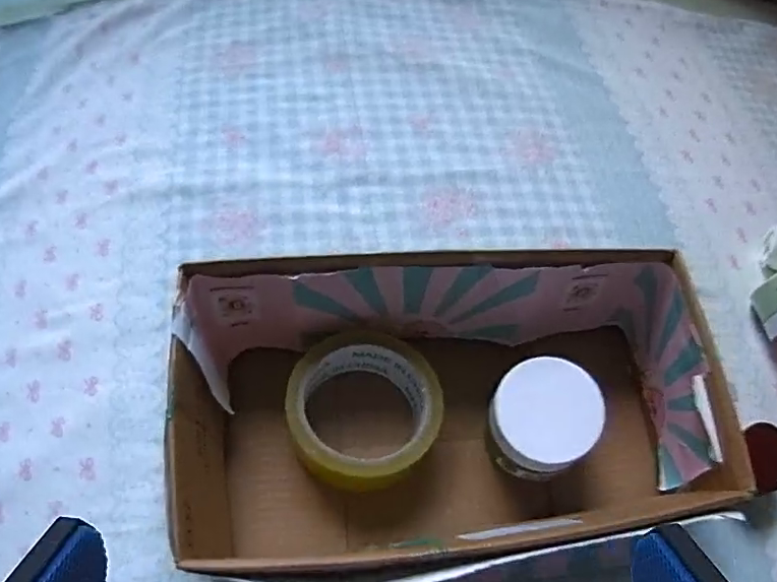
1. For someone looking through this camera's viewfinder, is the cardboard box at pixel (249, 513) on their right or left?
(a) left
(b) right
(a) left
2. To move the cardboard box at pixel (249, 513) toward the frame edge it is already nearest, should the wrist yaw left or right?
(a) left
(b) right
(b) right
